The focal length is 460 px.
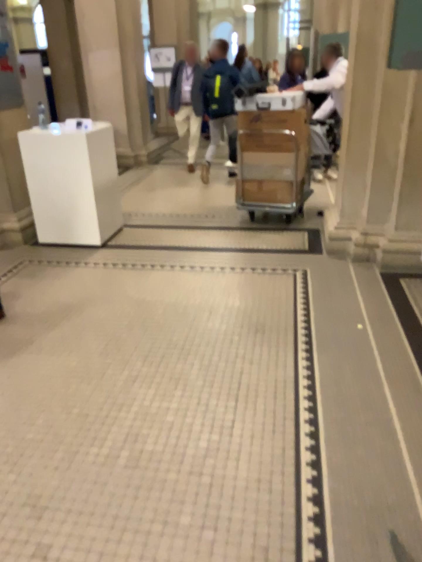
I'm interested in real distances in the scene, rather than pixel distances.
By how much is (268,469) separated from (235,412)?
0.35m

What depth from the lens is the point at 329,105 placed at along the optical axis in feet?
14.5

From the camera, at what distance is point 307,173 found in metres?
4.59

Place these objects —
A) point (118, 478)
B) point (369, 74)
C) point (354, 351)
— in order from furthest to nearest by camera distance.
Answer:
point (369, 74), point (354, 351), point (118, 478)

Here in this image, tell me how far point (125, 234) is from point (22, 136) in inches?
48.2

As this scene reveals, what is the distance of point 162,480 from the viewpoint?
1.77 meters

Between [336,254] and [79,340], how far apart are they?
7.23ft

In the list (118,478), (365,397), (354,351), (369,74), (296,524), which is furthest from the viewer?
(369,74)

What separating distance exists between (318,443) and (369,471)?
223 millimetres

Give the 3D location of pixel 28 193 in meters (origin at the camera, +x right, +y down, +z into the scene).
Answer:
(-1.63, -0.77, 4.12)

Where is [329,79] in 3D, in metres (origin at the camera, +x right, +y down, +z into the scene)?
(1.08, -1.85, 4.28)

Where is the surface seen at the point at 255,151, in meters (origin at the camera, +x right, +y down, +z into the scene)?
(0.40, -1.19, 4.33)

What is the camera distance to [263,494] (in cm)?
171

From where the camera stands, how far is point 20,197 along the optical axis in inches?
171

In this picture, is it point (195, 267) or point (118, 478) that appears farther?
point (195, 267)

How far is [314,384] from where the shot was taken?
2287 millimetres

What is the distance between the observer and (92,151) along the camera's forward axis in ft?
12.8

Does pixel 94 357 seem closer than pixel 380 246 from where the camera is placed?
Yes

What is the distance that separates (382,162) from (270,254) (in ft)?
3.69

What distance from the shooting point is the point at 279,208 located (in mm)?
4477

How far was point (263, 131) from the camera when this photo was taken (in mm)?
4219

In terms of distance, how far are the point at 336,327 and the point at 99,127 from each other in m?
2.73
